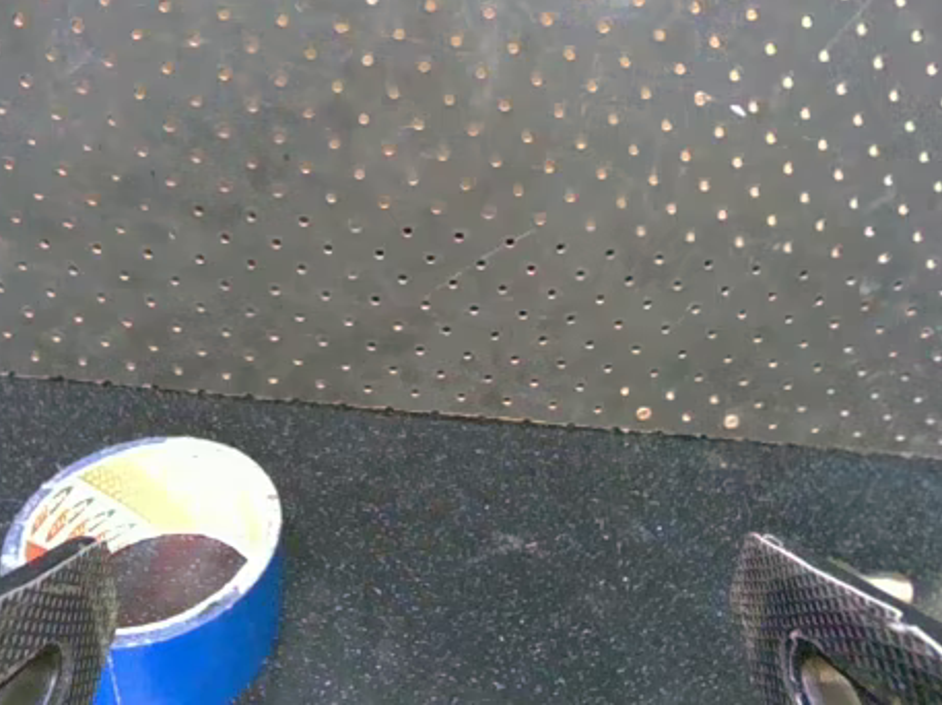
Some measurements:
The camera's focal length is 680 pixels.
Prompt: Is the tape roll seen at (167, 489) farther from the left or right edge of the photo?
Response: right

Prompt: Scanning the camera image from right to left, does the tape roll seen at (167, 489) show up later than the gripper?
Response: yes

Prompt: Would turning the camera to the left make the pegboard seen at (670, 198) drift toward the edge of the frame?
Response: yes

